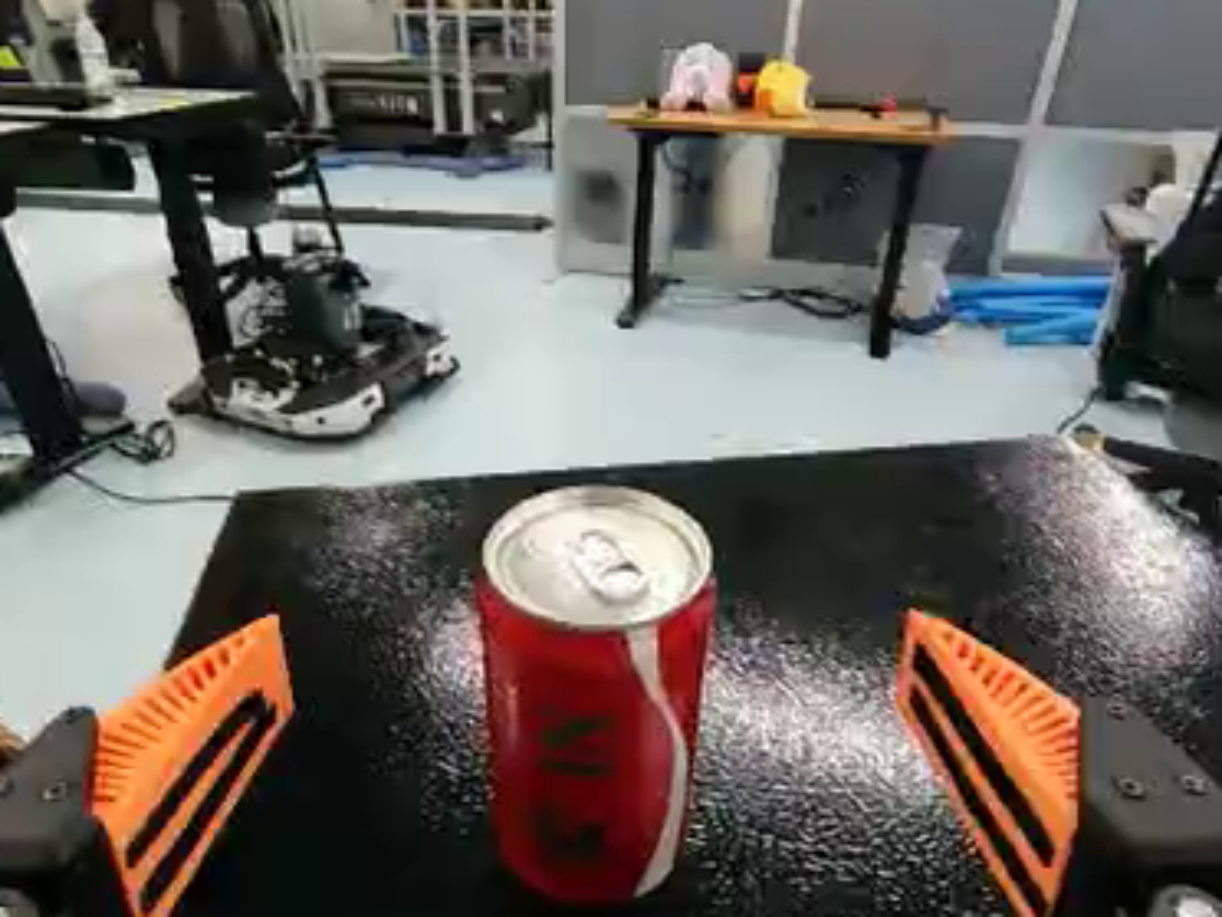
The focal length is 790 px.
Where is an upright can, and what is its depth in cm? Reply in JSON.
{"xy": [573, 767], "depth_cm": 19.2}
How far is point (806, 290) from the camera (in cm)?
303.2
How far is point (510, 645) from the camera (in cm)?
18.5
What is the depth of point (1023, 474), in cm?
42.7
